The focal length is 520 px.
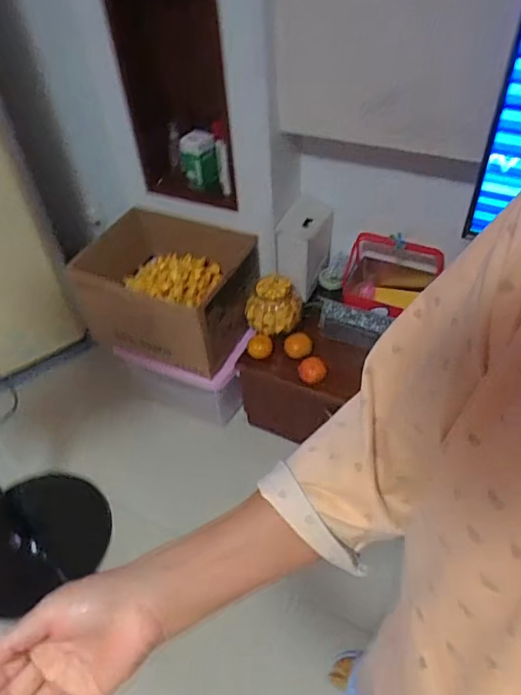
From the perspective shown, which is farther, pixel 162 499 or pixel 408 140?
pixel 162 499

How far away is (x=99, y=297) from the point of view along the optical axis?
1.317m

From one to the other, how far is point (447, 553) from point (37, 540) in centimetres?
132.2

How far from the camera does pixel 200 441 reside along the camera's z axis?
5.306ft

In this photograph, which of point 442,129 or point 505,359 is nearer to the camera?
point 505,359

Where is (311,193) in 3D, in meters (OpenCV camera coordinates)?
(0.148, -0.444, 1.500)

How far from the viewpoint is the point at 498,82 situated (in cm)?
106.2

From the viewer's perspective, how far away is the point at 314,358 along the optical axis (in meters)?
1.310

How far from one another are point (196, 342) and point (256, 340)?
0.539ft

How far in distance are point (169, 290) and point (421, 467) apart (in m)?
1.147

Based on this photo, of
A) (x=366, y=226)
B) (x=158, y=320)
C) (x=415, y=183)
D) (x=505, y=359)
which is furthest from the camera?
(x=366, y=226)

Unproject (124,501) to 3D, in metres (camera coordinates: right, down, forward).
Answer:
(-0.397, 0.448, 1.513)

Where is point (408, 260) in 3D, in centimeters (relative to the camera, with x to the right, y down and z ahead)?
(40.1, -23.4, 140.1)

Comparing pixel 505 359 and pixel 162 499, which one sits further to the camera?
pixel 162 499

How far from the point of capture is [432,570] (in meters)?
0.295

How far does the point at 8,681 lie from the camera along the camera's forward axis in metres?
0.341

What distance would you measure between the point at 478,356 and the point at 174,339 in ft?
3.860

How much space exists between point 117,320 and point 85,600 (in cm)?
107.6

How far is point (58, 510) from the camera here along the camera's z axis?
137.6cm

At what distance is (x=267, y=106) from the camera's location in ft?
3.782

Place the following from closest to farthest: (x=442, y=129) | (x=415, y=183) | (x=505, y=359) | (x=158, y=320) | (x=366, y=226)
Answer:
(x=505, y=359)
(x=442, y=129)
(x=158, y=320)
(x=415, y=183)
(x=366, y=226)

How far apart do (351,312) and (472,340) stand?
1.138 m

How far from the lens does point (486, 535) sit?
0.247 metres
